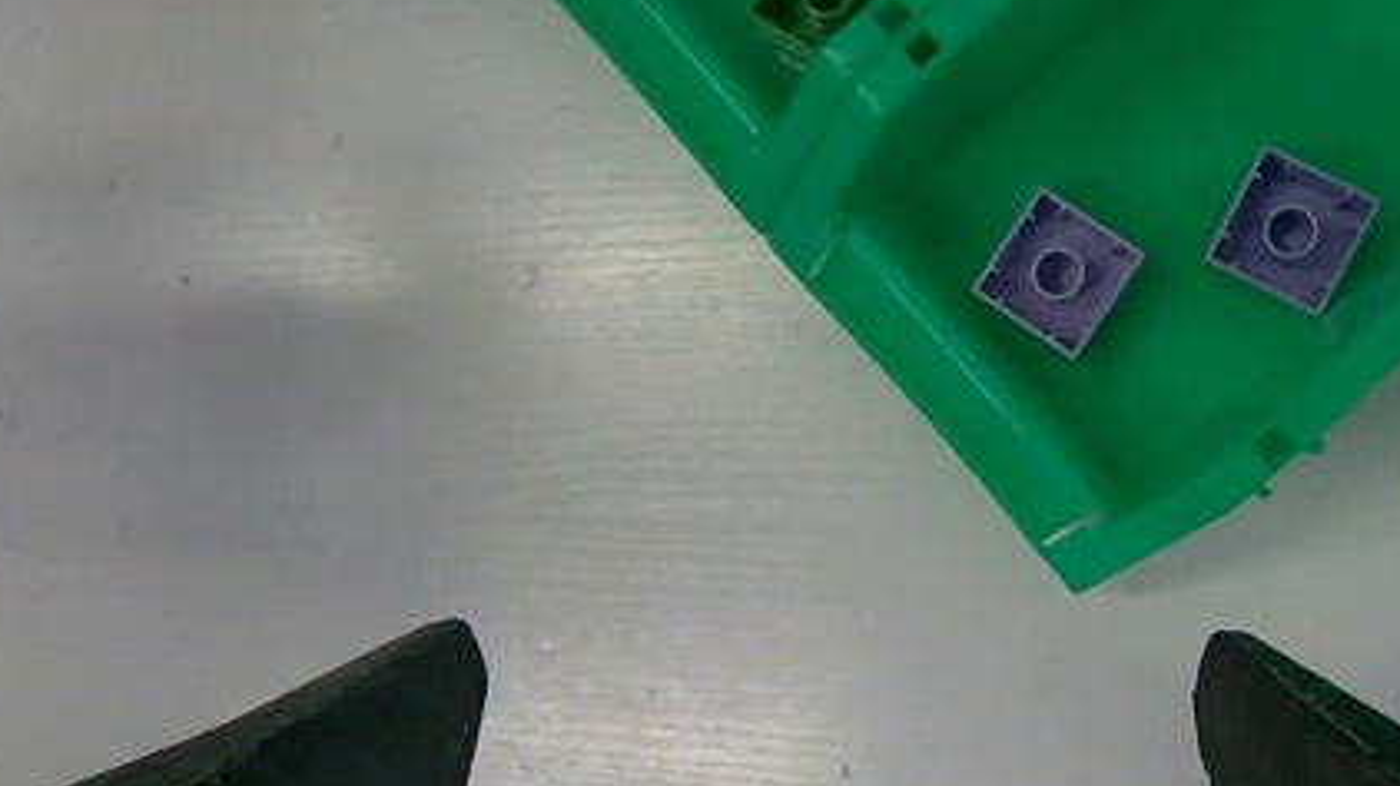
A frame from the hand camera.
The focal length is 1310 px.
Q: Can you confirm whether the purple lego near x=1298, y=223 is narrower than 0.5 inches? Write 1 for yes and 0 for no.
A: 0
Q: Does the purple lego near x=1298, y=223 need to be pushed right or left to be horizontally centred in the photo?
A: left
